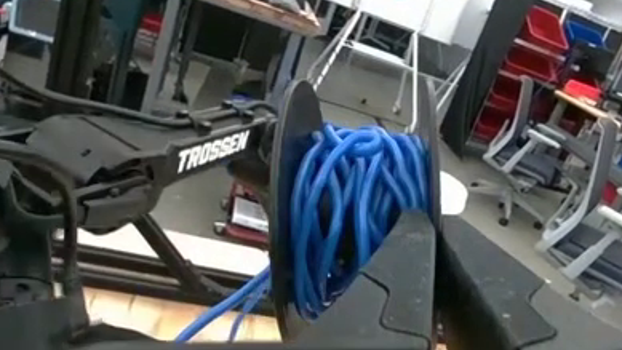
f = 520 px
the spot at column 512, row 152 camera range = 3.744m.
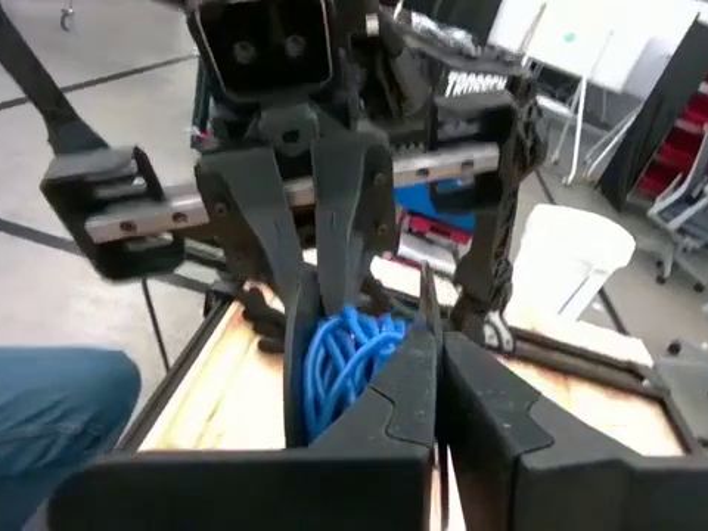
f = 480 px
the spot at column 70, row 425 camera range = 0.669m.
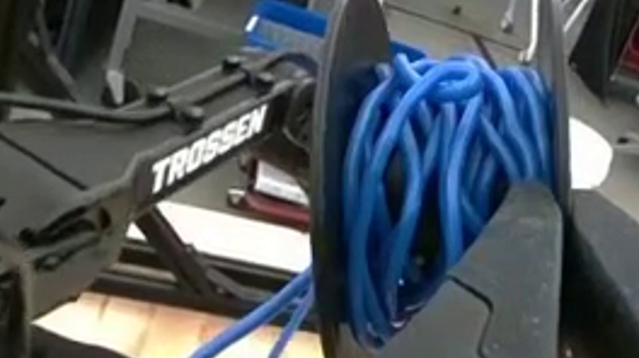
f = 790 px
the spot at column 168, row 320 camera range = 0.817m.
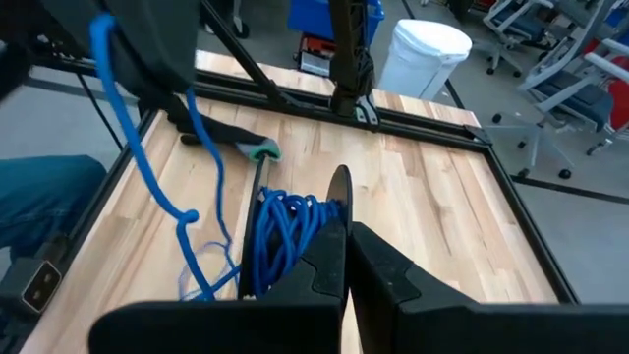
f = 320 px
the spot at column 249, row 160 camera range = 0.566m.
